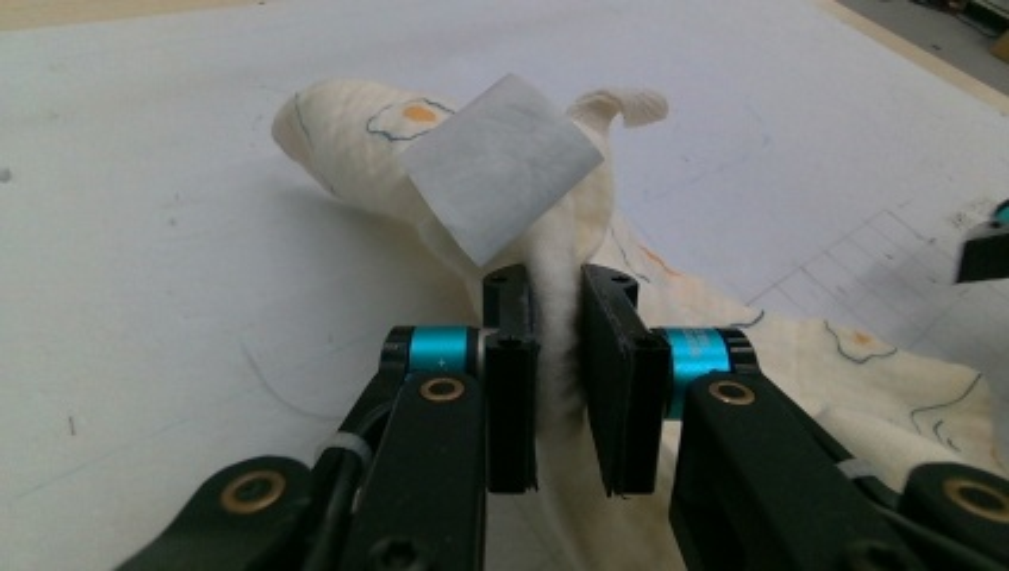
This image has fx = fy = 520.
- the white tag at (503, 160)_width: 3 centimetres
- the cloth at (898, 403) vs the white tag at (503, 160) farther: The cloth
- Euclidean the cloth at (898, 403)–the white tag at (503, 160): 17 centimetres
